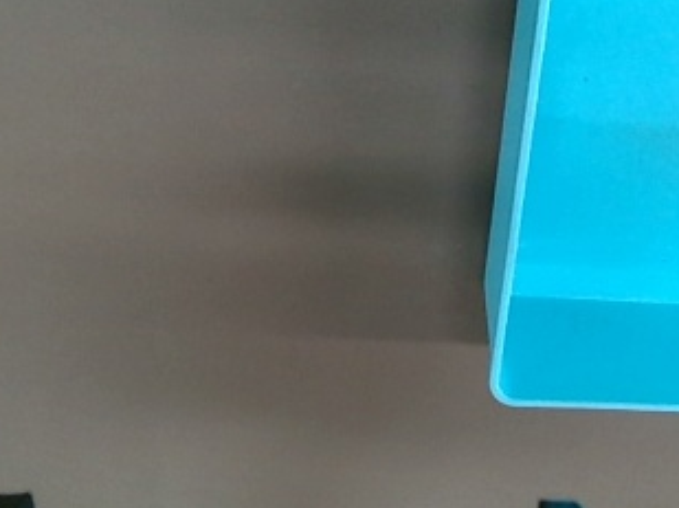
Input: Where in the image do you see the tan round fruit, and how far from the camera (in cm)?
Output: I don't see a tan round fruit.
Input: Please estimate how far point column 346, row 366 lies from point column 484, row 315.
Output: 9.3 centimetres
Input: What's the depth of point column 495, row 295 in this frame?
Output: 44.8 centimetres
Input: Locate the box and estimate the distance from the camera (cm).
Output: column 521, row 119, 38.9 centimetres
